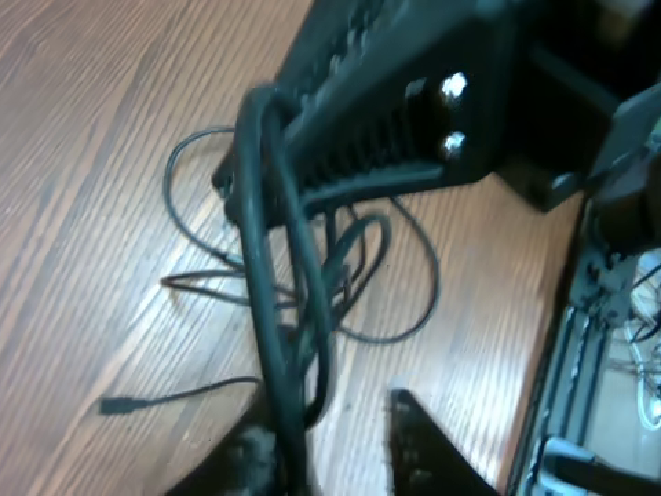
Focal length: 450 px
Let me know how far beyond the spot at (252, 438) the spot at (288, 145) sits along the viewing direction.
~43 mm.
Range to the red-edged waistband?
Not in the image.
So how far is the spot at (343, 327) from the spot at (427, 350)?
~85 mm.
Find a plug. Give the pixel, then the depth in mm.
(116, 405), 362 mm
